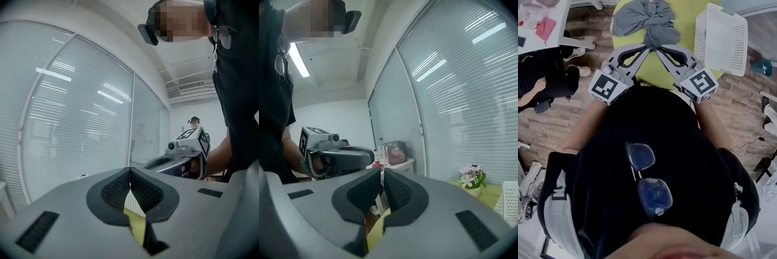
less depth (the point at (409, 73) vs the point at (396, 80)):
The point at (409, 73)
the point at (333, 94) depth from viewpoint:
197.6 cm
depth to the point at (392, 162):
84.0 cm
